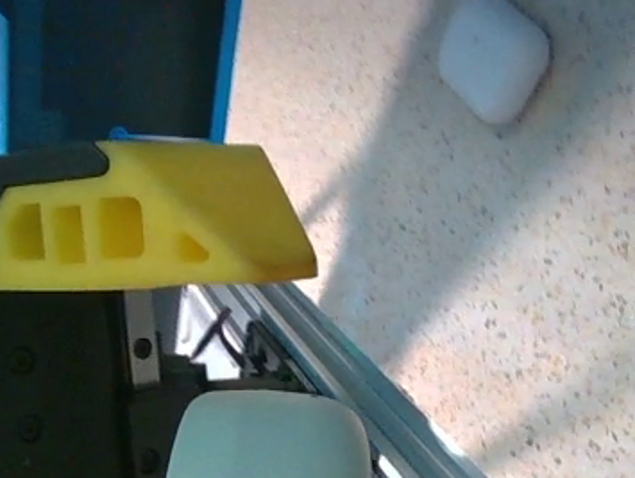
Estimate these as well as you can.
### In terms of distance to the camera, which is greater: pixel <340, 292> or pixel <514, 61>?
Pixel <340, 292>.

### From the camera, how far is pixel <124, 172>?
11.5 cm.

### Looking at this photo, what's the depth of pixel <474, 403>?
34.7 cm.

